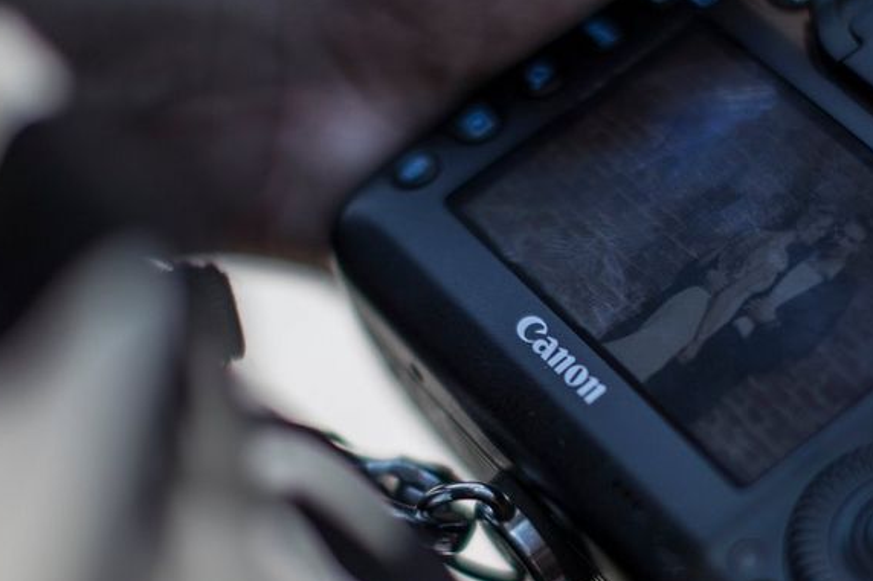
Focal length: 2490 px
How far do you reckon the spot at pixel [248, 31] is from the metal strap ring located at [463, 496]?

~0.110 meters

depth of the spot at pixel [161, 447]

~0.326 meters

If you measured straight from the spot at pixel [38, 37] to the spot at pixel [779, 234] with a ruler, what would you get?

~0.140 meters

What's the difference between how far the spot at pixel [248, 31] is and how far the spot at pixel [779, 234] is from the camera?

~0.064 meters

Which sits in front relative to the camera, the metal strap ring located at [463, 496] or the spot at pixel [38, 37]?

the metal strap ring located at [463, 496]

